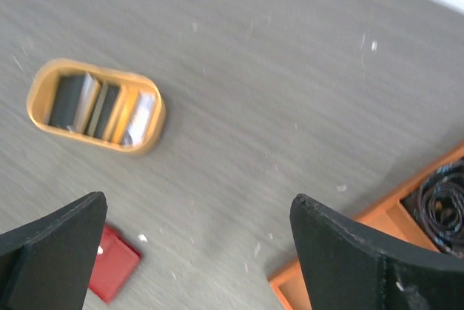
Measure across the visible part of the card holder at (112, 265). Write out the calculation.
True size ~ 7.7 cm
Edge pixels: (90, 289), (125, 238)
Size in pixels = sqrt((125 - 90)**2 + (289 - 238)**2) = 62 px
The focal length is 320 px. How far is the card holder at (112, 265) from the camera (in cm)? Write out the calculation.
Distance from the camera = focal length * true size / size in pixels = 320 * 7.7 / 62 = 39.7 cm
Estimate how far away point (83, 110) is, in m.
0.451
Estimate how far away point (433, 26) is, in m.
0.448
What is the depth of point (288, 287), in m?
0.392
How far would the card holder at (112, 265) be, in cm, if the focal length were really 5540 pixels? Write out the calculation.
Distance from the camera = focal length * true size / size in pixels = 5540 * 7.7 / 62 = 688.0 cm
